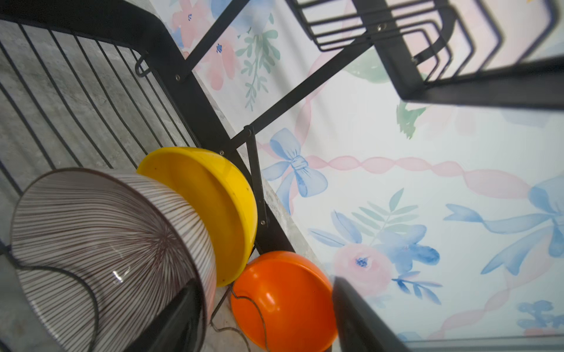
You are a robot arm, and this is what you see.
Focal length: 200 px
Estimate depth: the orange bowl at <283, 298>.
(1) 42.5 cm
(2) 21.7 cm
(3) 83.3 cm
2
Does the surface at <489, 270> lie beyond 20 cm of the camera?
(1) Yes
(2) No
1
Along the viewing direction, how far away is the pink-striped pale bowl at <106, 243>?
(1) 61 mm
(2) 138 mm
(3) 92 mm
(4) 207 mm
2
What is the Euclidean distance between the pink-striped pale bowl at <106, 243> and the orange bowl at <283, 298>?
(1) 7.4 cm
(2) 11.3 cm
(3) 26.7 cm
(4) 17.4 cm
4
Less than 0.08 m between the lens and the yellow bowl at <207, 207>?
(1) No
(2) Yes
1
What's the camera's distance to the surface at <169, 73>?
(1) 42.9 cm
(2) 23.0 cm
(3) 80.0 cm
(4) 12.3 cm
2
